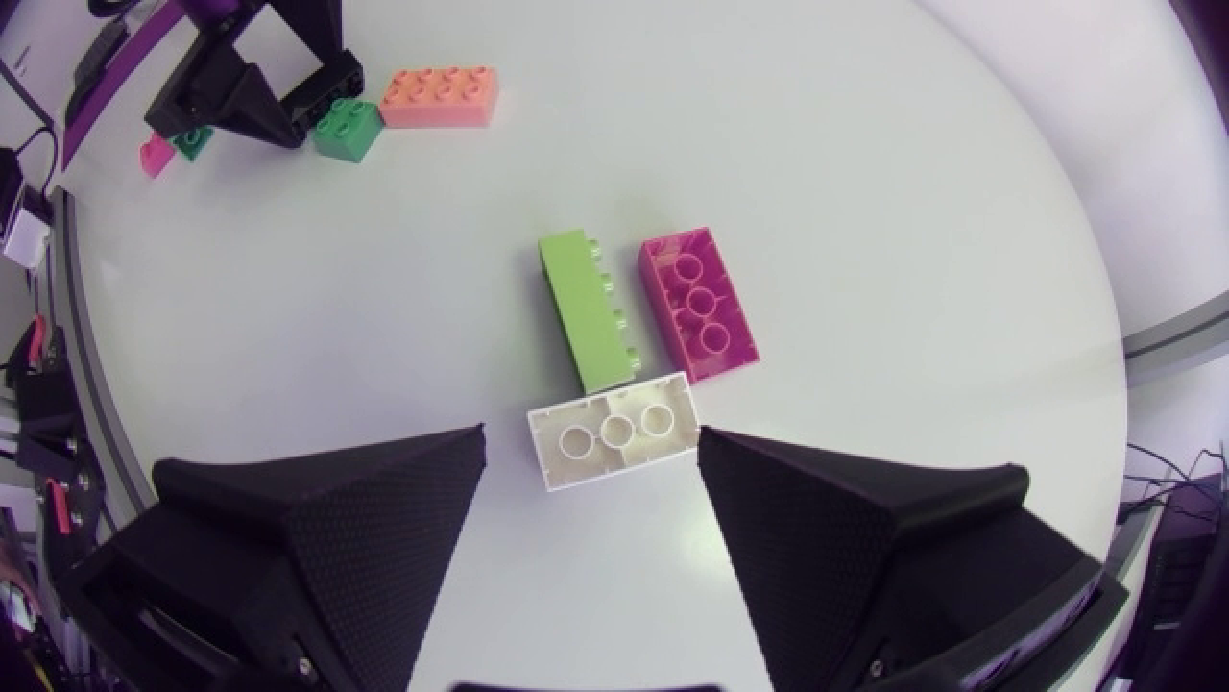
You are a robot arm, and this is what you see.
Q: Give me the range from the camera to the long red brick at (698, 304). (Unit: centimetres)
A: Estimated at 18.3 centimetres.
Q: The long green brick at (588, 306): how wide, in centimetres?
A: That'd be about 2.1 centimetres.
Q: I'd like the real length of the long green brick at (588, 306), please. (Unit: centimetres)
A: 6.3 centimetres, roughly.
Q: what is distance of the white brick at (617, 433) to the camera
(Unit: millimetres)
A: The white brick at (617, 433) sits about 163 millimetres away.
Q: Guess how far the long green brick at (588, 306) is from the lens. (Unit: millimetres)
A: Estimated at 164 millimetres.
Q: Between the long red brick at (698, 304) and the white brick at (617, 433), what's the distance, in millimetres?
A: 64 millimetres
